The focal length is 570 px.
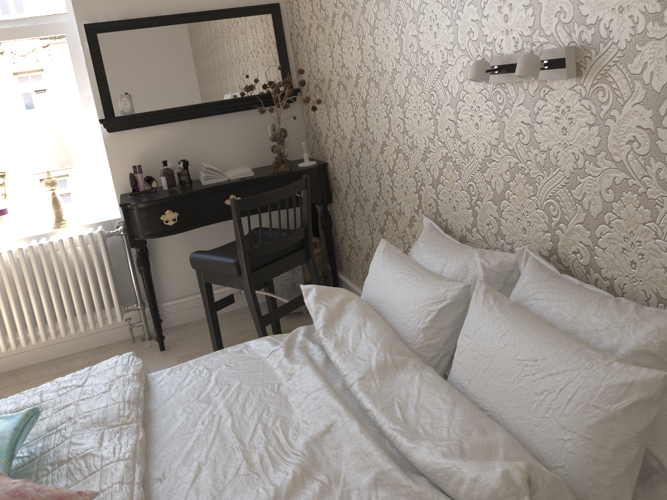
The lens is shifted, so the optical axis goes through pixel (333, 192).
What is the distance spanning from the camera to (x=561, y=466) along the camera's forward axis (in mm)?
1025

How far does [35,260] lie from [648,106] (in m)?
2.84

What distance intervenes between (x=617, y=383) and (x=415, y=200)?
129 cm

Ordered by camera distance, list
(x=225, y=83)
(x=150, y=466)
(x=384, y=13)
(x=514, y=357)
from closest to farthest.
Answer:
(x=514, y=357) → (x=150, y=466) → (x=384, y=13) → (x=225, y=83)

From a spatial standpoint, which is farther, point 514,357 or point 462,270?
point 462,270

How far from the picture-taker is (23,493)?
41.2 inches

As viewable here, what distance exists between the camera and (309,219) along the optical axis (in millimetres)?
2677

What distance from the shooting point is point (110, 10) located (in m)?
3.03

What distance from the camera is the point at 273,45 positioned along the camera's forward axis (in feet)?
10.9

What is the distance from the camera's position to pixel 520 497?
0.90 m

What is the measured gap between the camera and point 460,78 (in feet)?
5.75

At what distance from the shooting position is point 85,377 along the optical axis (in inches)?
65.9

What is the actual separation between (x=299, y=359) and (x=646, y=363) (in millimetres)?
895

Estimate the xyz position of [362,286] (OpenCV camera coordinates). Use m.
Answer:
(0.15, 0.50, 3.05)

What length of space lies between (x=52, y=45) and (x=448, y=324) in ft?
9.04

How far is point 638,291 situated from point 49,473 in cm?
137

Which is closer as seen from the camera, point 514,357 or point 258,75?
point 514,357

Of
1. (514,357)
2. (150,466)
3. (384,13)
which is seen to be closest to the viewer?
(514,357)

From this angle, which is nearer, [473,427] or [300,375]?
[473,427]

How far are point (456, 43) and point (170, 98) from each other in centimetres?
193

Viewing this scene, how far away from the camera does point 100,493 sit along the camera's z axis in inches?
45.9

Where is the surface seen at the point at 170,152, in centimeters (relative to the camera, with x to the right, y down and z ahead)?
(-91, -22, 323)

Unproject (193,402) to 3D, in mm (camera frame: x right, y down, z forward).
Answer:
(-381, 569, 1558)
